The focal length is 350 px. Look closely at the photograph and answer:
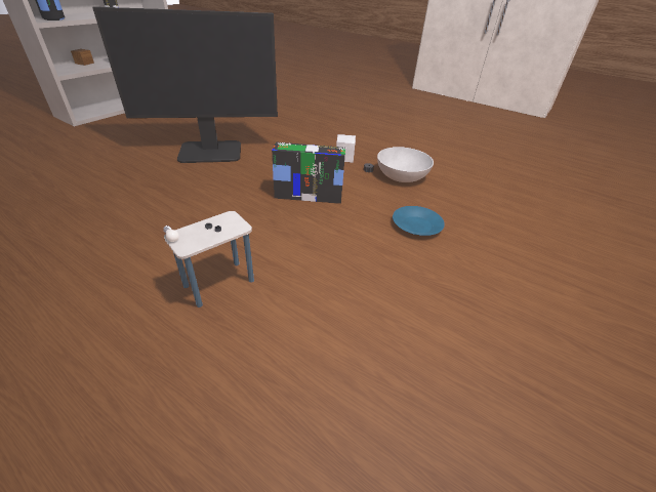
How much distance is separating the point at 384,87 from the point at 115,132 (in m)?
1.47

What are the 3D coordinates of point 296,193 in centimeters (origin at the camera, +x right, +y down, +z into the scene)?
(-9.6, -16.2, 108.5)

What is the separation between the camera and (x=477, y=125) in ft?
5.57

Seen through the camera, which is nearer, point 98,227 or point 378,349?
point 378,349

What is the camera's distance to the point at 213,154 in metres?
1.30

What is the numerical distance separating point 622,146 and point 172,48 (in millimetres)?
1870

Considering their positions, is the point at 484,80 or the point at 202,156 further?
the point at 484,80

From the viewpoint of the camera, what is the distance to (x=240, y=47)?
113.0 centimetres

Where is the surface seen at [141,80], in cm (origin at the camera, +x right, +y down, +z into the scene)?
(-59.9, -53.3, 114.2)

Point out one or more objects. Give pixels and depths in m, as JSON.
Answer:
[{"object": "plate", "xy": [418, 220], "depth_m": 1.039}, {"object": "monitor", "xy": [193, 69], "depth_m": 1.146}, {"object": "box", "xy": [349, 145], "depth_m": 1.282}]

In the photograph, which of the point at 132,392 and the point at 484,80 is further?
the point at 484,80

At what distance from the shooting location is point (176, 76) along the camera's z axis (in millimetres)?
1151

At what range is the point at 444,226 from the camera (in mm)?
995

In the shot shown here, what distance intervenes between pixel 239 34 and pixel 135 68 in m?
0.34

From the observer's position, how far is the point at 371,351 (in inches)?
27.15

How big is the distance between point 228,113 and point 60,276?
0.74 metres

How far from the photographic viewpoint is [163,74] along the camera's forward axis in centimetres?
114.1

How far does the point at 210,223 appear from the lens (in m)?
0.73
